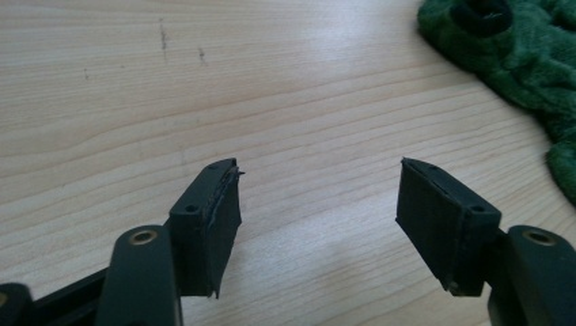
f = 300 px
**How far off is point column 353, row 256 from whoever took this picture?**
roughly 5.2 in

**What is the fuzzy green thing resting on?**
It is resting on a light wood-grain surface.

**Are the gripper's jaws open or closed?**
The gripper's jaws are open, with a gap between them.

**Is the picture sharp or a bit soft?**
The picture looks a bit soft and grainy.

